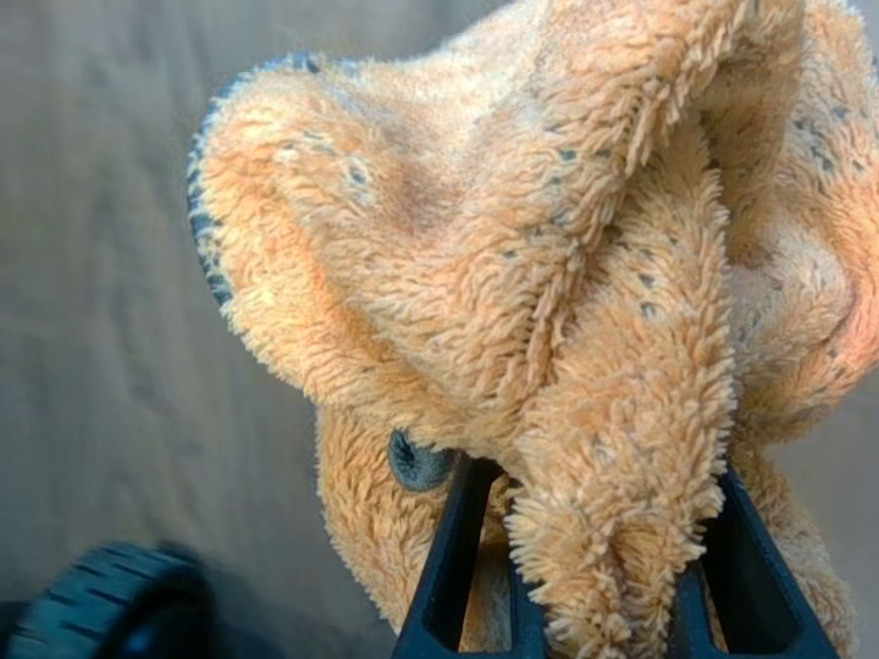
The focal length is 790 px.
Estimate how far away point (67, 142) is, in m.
0.445
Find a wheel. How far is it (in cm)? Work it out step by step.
Location: (125, 581)
Edges: (65, 572), (119, 643)
Apparent size = √((119 - 65)² + (643 - 572)²) = 89 px
Physical size ≈ 5.6 cm
Depth = focal length × physical size / apparent size = 790 × 5.6 / 89 = 49.7 cm
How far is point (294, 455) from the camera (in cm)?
49.2
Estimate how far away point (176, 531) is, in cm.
54.7
